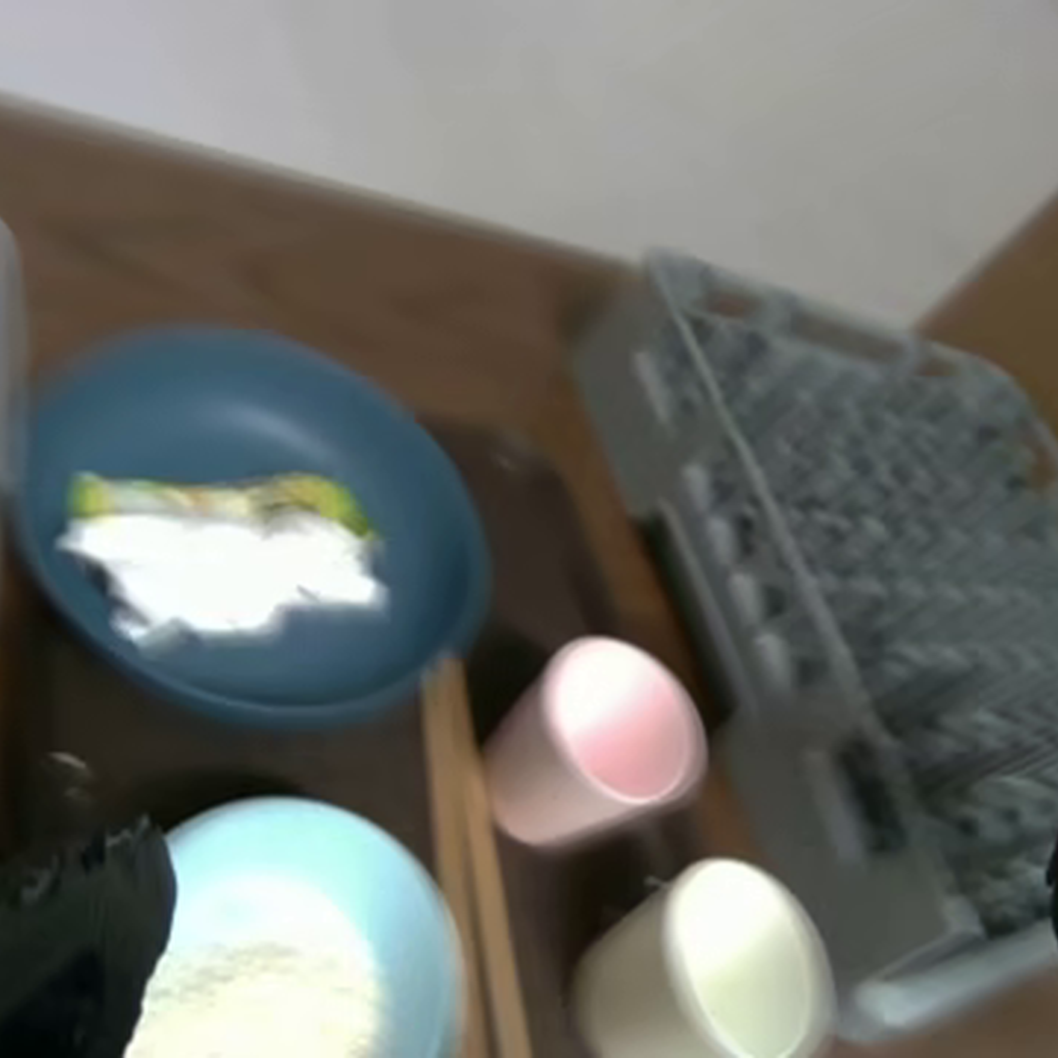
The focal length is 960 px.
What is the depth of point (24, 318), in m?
0.458
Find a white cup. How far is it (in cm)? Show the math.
Pixel: (703, 980)
Edge pixels: (583, 958), (824, 958)
Size in pixels = 824 − 583 = 241 px
Actual size ≈ 10.2 cm
Distance from the camera = focal length × actual size ÷ size in pixels = 960 × 10.2 ÷ 241 = 40.6 cm
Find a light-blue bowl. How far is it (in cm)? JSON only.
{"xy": [265, 841], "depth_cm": 34.4}
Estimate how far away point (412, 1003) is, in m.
0.350
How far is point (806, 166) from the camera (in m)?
0.824
